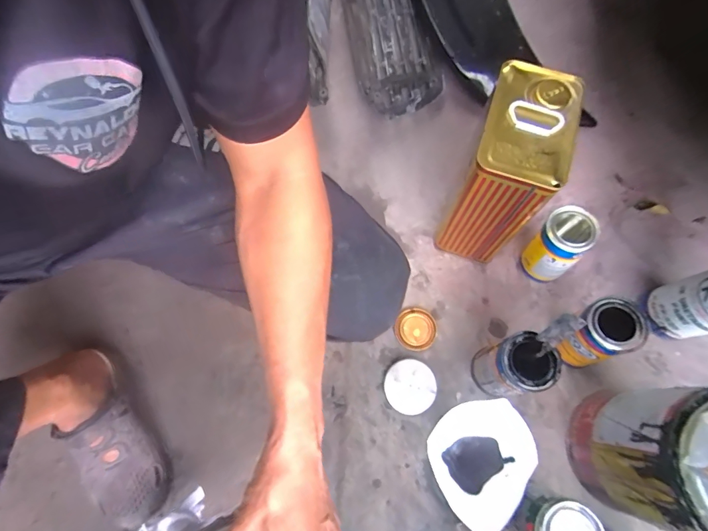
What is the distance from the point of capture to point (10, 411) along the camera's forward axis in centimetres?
44.7

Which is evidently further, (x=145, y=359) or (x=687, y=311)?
(x=145, y=359)

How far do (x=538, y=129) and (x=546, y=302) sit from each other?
0.303 m

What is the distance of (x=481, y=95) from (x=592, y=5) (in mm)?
436

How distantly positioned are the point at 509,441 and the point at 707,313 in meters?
0.323

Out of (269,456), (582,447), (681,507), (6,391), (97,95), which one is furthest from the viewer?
(582,447)

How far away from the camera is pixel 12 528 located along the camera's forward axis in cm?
56.0

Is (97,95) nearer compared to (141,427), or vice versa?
(97,95)

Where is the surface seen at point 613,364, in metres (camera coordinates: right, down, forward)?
(0.401, 0.154, 0.599)

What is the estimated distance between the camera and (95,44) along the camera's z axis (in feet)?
0.651

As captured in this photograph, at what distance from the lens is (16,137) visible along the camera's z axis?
21.8 centimetres

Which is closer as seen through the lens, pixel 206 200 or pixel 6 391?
pixel 206 200

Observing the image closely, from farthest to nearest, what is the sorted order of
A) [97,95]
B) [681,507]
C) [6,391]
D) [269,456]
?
[6,391] → [681,507] → [269,456] → [97,95]

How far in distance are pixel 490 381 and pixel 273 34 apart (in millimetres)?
479

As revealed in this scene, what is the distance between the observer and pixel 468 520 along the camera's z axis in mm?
404

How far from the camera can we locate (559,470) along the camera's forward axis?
55.3cm

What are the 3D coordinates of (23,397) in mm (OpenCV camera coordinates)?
(-387, 155, 467)

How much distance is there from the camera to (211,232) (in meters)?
0.411

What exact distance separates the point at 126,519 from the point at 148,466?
0.069 metres

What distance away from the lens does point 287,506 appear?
29.9 cm

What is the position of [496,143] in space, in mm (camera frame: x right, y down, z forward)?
(165, -141, 454)

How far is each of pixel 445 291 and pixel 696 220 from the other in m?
0.478

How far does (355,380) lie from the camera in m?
0.597
